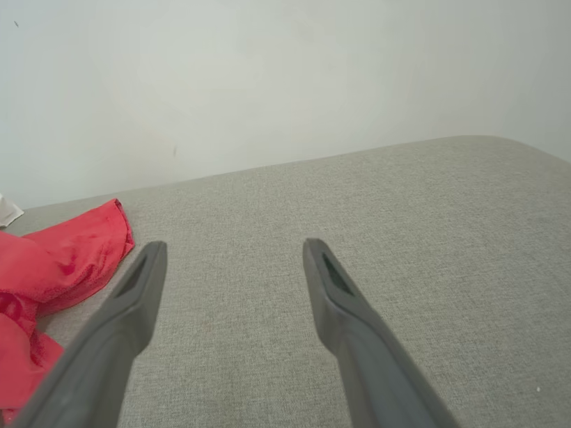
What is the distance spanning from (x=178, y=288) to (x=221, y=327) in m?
0.06

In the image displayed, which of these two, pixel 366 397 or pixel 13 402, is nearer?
pixel 366 397

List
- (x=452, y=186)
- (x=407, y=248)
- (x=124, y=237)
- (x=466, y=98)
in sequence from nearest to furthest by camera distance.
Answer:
(x=407, y=248), (x=124, y=237), (x=452, y=186), (x=466, y=98)

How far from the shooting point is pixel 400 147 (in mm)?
484

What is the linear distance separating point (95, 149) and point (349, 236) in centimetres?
51.3

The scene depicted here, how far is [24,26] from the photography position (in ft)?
1.62

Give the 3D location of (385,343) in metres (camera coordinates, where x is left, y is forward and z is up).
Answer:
(-0.021, 0.072, -0.028)

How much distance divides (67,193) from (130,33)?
31.2 centimetres

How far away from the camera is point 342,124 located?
612mm

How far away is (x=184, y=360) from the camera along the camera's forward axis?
195 mm

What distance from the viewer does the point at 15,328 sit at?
0.613 feet

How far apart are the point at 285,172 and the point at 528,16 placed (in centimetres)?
46.6

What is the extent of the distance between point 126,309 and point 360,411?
0.184 ft

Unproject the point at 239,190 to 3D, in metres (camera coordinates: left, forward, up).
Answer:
(0.053, 0.393, 0.028)

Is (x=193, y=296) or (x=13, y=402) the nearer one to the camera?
(x=13, y=402)

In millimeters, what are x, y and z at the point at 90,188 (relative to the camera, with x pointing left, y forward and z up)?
(372, 612, 49)

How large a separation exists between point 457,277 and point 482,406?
89 mm

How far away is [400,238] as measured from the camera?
0.28 m

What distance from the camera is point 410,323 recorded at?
8.17 inches

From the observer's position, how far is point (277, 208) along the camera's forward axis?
13.38 inches

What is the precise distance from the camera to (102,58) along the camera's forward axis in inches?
20.72

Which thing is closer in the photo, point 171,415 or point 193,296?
point 171,415

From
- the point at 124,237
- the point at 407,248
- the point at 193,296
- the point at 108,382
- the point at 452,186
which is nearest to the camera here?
the point at 108,382
